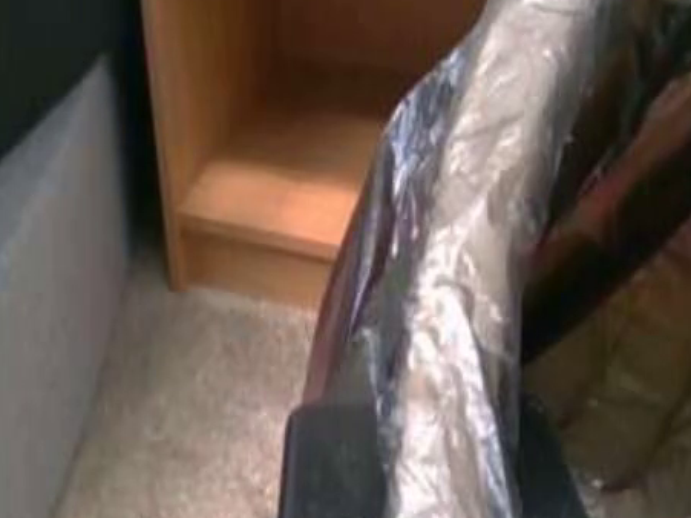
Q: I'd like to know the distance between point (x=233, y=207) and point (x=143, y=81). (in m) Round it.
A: 0.13 meters.
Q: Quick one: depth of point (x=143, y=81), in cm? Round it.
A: 73 centimeters.
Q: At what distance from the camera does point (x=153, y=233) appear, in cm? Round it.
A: 78 centimeters.
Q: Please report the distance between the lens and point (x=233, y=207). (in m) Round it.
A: 0.71 meters.
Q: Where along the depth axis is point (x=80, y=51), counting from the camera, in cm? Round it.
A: 59 centimeters.
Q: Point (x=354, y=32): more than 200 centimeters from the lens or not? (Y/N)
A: N.
